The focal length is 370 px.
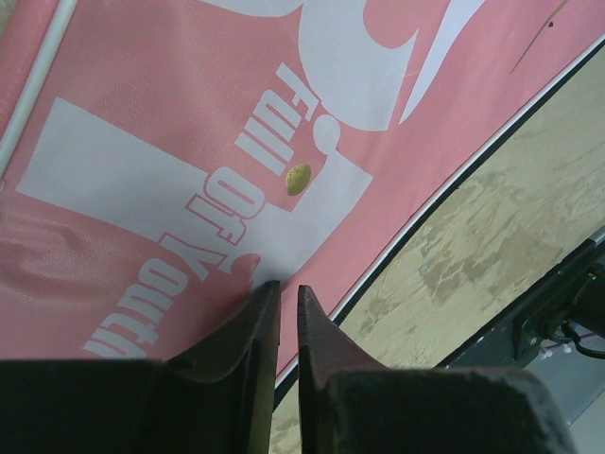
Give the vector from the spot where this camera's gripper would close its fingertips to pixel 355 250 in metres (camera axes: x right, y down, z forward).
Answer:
(0.031, -0.015, 0.030)

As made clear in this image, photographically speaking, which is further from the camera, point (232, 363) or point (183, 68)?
point (183, 68)

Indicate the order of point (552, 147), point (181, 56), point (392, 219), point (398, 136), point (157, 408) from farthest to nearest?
point (552, 147), point (392, 219), point (398, 136), point (181, 56), point (157, 408)

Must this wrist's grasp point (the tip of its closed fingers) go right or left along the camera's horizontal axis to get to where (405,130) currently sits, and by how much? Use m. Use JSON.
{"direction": "right", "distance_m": 0.049}

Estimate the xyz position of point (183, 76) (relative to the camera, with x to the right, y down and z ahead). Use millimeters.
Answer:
(-35, -43, 102)

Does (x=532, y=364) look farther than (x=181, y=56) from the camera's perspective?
Yes

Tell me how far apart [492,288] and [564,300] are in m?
0.126

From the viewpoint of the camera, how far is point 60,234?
0.106m

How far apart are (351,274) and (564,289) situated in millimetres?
295

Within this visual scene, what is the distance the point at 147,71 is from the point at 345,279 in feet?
0.416

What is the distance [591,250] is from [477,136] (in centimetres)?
28.8

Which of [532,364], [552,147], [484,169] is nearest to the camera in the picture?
[484,169]

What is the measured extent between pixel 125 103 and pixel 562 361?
59.8 centimetres

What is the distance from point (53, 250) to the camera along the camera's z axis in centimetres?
10.6

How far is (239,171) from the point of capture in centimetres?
12.4

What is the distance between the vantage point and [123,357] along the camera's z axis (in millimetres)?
135

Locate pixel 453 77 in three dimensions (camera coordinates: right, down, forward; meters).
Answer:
(0.062, -0.066, 0.158)

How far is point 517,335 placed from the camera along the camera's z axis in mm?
355

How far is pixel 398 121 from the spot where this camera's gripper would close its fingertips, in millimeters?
82

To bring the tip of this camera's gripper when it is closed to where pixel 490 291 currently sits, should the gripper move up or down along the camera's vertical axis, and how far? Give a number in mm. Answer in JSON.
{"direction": "down", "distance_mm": 27}

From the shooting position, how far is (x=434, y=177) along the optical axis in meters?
0.188

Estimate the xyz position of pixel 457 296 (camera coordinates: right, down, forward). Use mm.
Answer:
(113, 51, 280)

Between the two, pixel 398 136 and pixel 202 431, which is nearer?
pixel 202 431

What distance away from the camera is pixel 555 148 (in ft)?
0.860

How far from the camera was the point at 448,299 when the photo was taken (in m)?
0.276

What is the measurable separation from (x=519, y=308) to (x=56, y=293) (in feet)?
1.209

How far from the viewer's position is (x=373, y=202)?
168 mm
